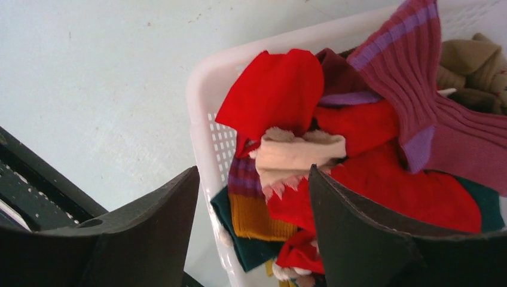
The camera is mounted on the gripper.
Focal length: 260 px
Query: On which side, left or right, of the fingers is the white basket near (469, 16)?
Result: Right.
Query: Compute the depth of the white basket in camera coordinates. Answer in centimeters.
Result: 24.4 cm.
